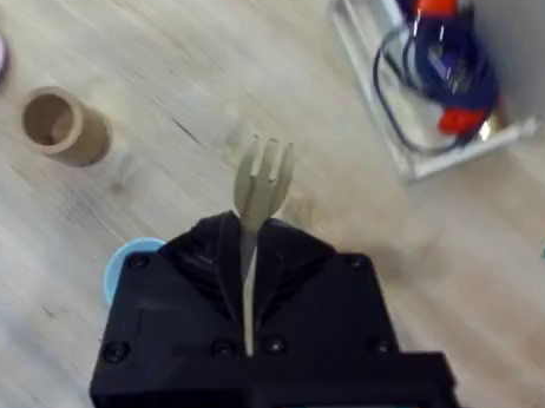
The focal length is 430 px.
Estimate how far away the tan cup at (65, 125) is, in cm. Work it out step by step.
Physical span ~ 5.1 cm
Edges: (50, 156), (78, 101)
Span in the image = sqrt((78 - 50)**2 + (156 - 101)**2) = 62 px
Distance = focal length * physical span / span in the image = 430 * 5.1 / 62 = 35.4 cm
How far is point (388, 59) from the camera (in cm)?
37.2
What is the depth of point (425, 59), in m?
0.366
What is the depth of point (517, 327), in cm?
39.5
